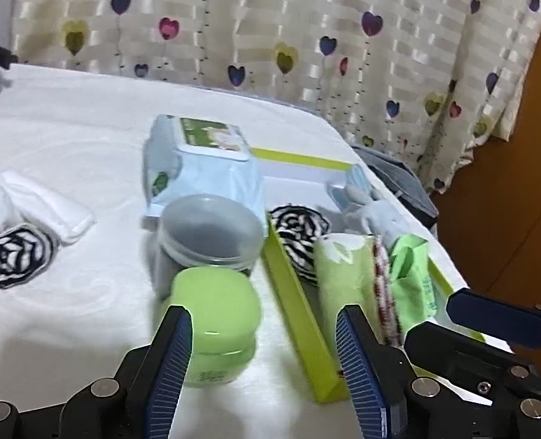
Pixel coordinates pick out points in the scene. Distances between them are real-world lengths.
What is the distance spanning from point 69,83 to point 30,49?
187 mm

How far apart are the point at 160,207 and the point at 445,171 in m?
1.01

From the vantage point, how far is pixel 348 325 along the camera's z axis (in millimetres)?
107

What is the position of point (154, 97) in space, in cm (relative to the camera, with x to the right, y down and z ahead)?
(-17.6, -18.6, 53.7)

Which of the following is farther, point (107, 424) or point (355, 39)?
point (355, 39)

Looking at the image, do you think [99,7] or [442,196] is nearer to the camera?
[99,7]

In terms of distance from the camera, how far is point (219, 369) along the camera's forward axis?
192 mm

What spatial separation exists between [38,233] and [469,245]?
3.794ft

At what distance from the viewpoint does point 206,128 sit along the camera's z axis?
34.2 cm

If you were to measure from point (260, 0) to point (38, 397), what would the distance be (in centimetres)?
78.3

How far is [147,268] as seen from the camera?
271 millimetres

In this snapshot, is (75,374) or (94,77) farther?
(94,77)

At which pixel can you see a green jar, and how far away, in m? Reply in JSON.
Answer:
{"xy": [216, 329], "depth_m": 0.179}

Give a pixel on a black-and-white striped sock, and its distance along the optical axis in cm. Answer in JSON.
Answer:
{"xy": [2, 259], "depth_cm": 20.7}

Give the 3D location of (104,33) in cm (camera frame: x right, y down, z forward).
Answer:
(-33.0, -37.2, 63.3)

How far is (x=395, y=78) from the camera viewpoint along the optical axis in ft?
3.02

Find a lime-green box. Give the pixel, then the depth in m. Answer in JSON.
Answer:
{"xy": [299, 304], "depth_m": 0.252}

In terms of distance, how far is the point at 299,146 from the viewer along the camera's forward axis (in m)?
0.55

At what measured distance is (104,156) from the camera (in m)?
0.38

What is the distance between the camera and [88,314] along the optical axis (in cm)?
22.2
